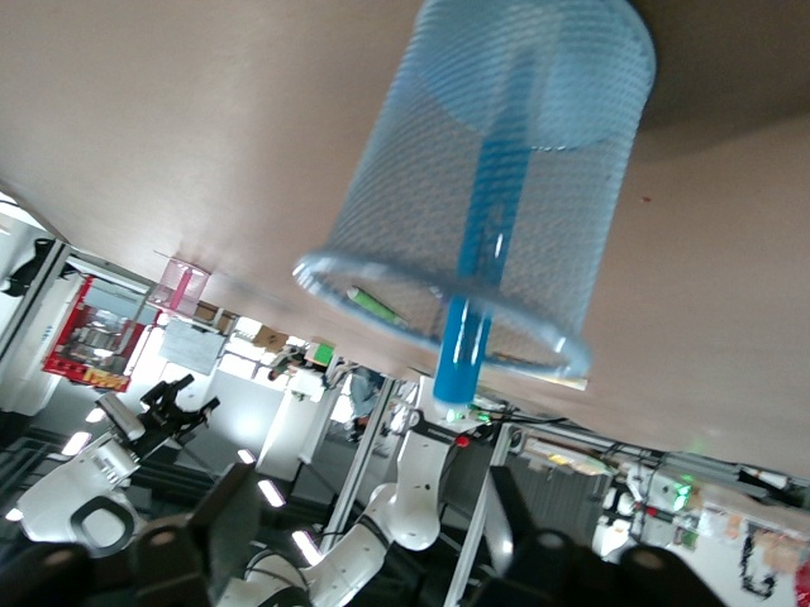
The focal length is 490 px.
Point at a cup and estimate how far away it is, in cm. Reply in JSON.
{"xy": [381, 215], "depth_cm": 11.3}
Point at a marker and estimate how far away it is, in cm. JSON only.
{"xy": [487, 228], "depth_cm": 10.8}
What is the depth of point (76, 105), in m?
0.351
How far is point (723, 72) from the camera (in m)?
0.142
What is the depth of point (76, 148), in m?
0.457
